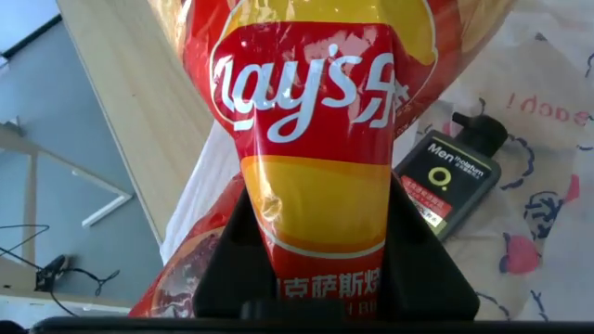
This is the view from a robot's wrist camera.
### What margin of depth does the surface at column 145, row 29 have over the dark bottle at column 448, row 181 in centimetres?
32.9

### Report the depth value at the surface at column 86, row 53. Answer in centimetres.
57.5

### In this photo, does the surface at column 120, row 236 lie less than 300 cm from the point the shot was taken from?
yes

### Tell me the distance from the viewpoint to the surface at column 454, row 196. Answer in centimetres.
22.4

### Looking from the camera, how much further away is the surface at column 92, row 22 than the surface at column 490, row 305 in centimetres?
42.7

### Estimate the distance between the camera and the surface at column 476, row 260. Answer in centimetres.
22.8

